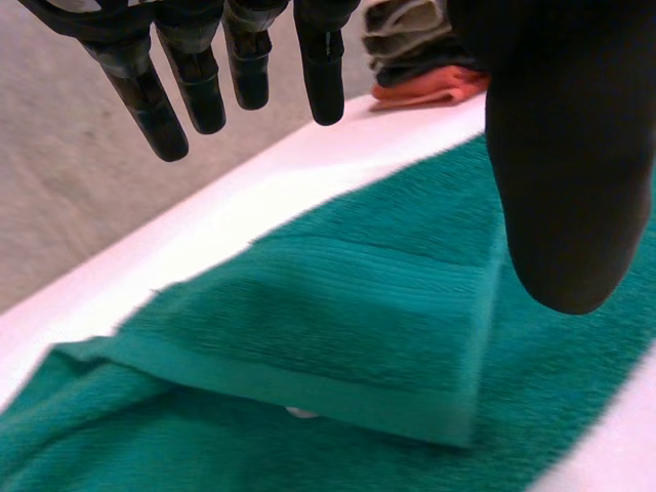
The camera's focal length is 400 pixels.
**How much distance separates the camera from the orange cloth near (425, 91)?**
55.8 centimeters

**How much distance separates the camera from point (399, 124)?**
53.4 centimeters

**Could you estimate how far point (270, 195) is from the camera?**
47.3 centimeters

**What distance is point (358, 121) from the camera at?**
63.5 centimeters

